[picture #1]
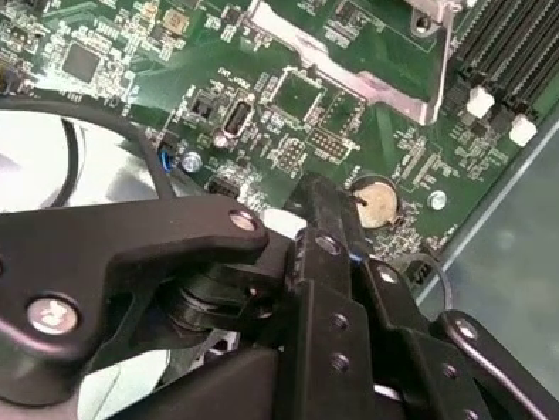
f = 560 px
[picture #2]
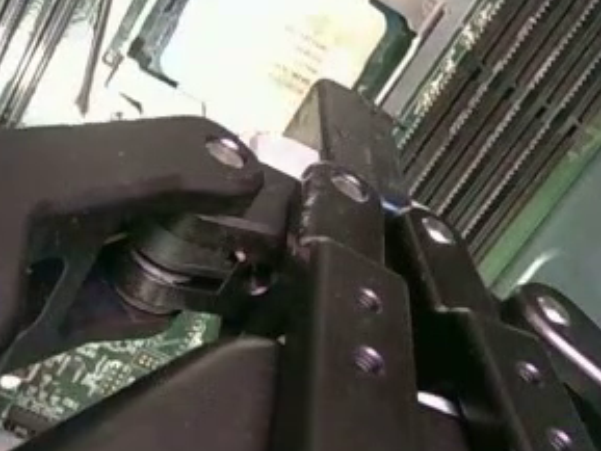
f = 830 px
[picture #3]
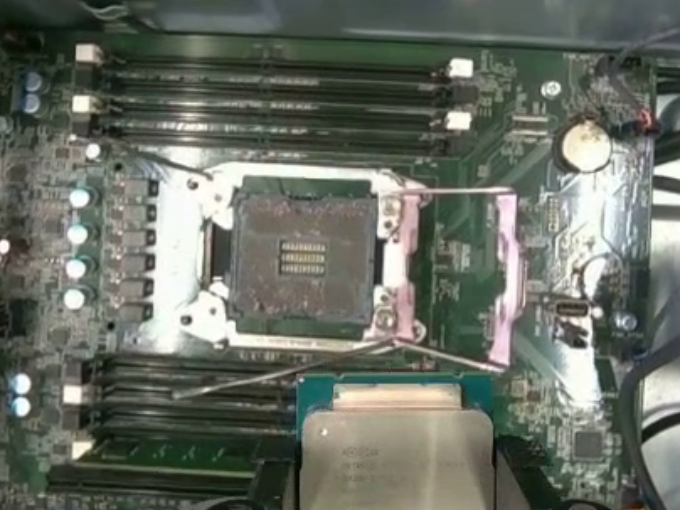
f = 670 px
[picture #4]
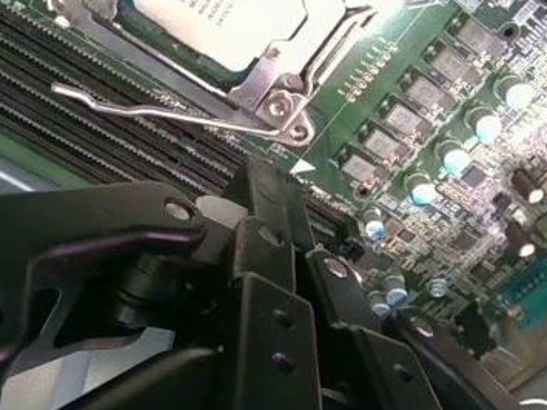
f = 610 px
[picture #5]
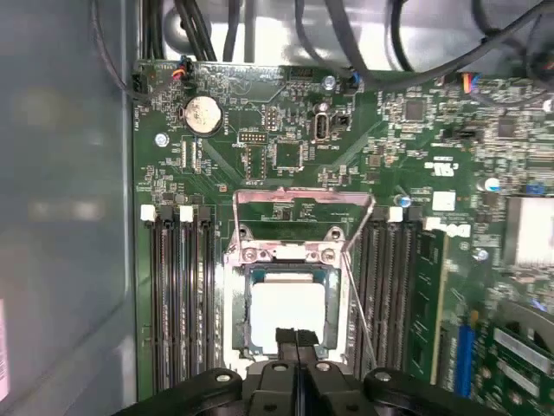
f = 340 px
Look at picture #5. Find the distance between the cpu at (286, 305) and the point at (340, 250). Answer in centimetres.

4.7

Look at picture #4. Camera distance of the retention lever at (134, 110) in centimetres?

19.5

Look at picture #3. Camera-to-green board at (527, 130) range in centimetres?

27.5

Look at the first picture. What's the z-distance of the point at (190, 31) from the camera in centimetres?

20.7

